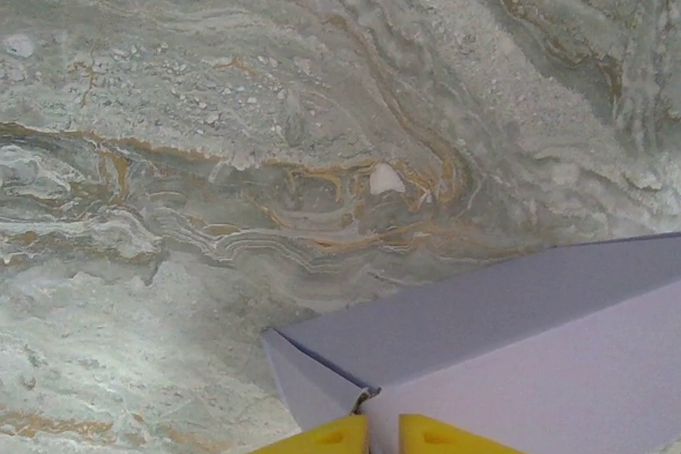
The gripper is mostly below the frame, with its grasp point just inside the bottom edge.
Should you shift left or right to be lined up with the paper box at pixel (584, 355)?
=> right
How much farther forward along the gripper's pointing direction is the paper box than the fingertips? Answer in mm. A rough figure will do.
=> 35
